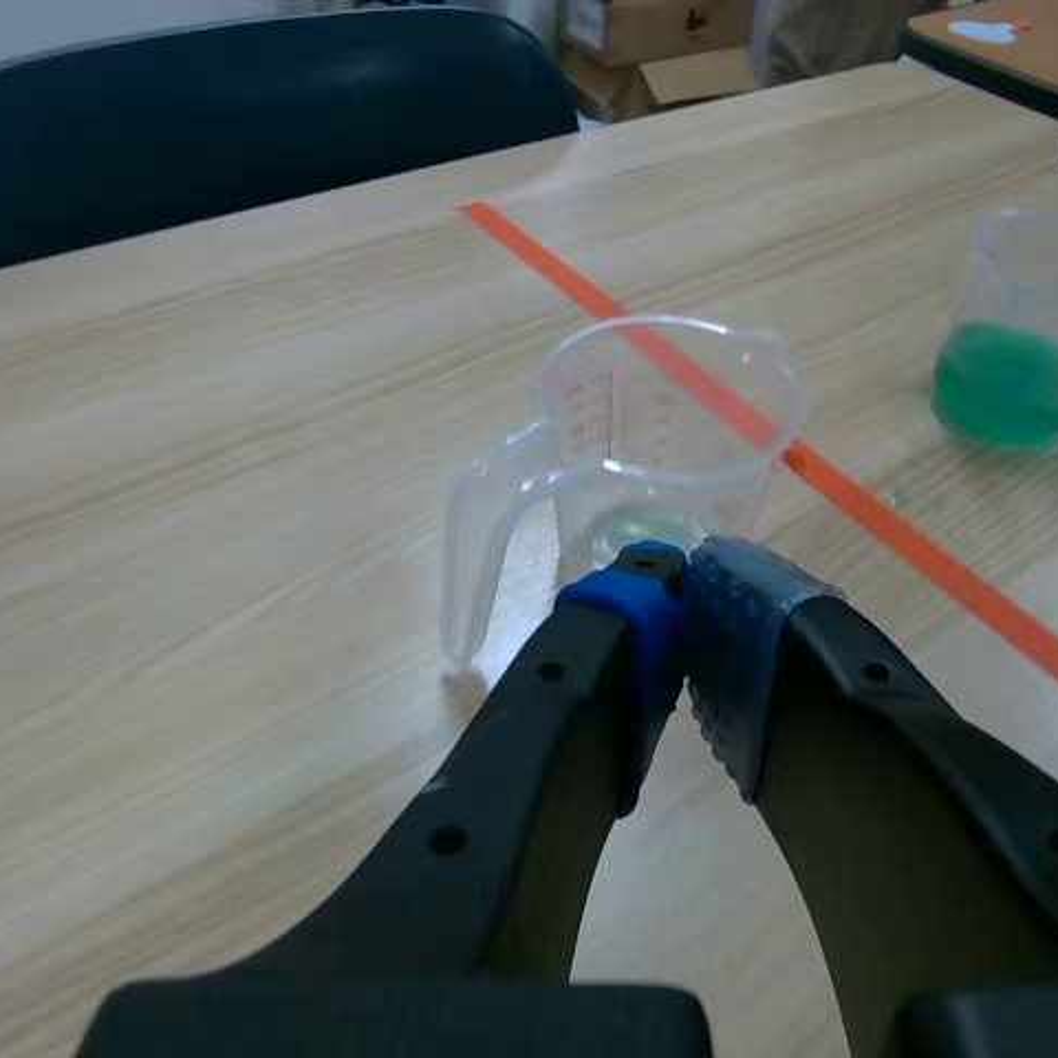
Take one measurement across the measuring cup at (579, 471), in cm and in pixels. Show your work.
Actual span ≈ 13.5 cm
Edge pixels: (445, 533), (792, 374)
Apparent span = √((792 − 445)² + (533 − 374)²) = 382 px
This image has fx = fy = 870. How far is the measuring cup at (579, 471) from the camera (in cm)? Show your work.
Distance = focal length × actual span ÷ apparent span = 870 × 13.5 ÷ 382 = 30.7 cm
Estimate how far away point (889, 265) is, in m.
0.56
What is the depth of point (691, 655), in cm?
11.1
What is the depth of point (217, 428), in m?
0.40
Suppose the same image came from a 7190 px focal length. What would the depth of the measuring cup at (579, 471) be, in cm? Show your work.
Distance = focal length × actual span ÷ apparent span = 7190 × 13.5 ÷ 382 = 254.1 cm
